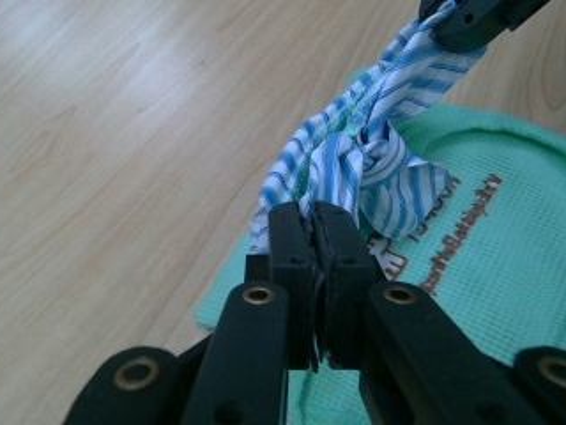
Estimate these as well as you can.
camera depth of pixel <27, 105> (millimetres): 269
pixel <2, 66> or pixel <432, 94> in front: pixel <432, 94>
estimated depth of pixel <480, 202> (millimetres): 190
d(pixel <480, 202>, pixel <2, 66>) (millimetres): 355
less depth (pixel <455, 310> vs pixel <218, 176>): pixel <455, 310>
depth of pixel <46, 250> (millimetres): 207
